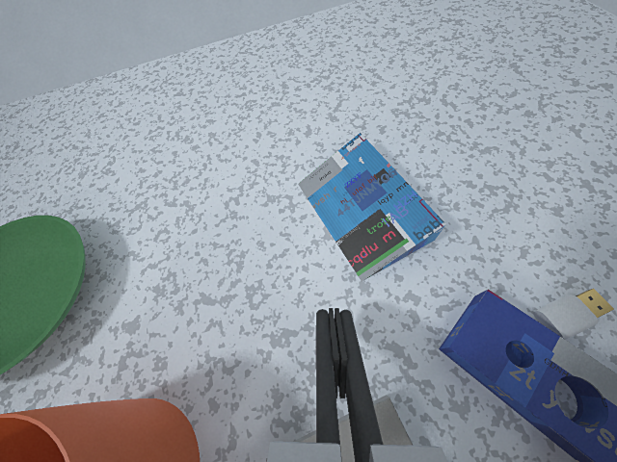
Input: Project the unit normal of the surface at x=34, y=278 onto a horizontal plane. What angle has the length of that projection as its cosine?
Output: 90 degrees
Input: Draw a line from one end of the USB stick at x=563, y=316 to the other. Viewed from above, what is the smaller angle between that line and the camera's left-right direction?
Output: 23 degrees
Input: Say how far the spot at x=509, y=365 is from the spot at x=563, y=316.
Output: 4cm
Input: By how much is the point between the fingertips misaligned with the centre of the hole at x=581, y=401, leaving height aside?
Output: 11cm
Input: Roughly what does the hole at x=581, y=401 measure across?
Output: 2cm
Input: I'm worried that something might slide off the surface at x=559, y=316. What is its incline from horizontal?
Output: 1 degree
